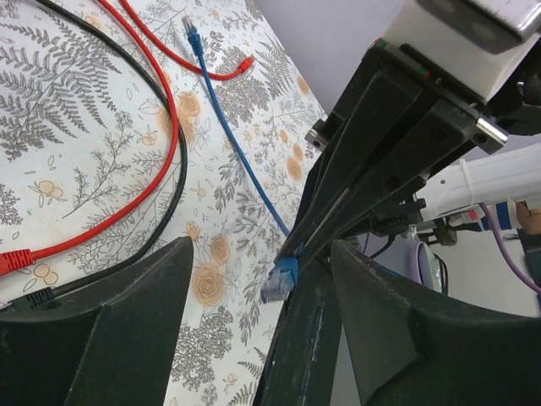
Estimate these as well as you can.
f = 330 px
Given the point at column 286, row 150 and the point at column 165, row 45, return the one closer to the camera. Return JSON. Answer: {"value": "point at column 165, row 45"}
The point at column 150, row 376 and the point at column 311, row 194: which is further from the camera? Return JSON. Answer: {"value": "point at column 311, row 194"}
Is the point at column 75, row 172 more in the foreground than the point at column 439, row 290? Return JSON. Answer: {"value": true}
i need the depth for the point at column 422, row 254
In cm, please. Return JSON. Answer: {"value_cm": 83.8}
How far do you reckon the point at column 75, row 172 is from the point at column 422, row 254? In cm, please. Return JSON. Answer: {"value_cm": 81.2}
